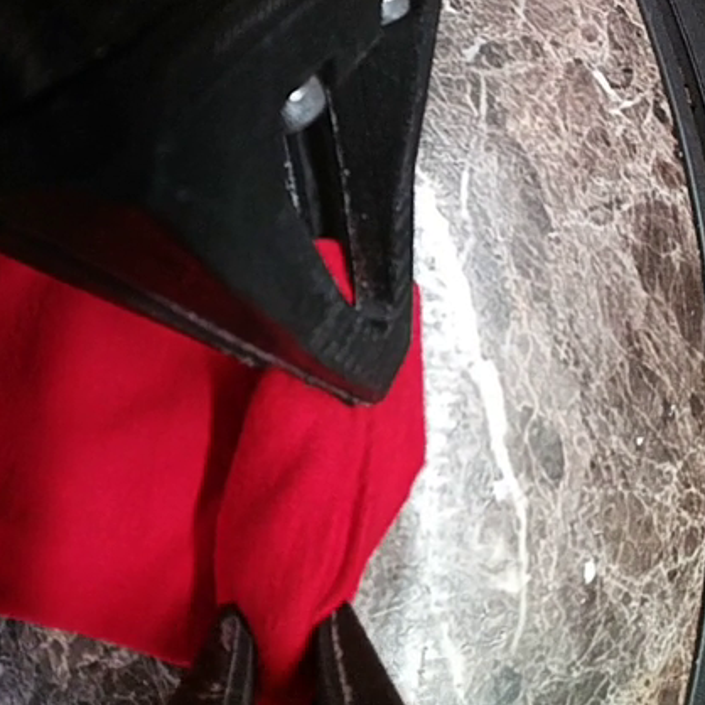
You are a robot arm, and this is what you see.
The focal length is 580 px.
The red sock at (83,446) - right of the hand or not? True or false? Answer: False.
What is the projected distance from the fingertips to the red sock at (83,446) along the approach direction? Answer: 2.3 cm.
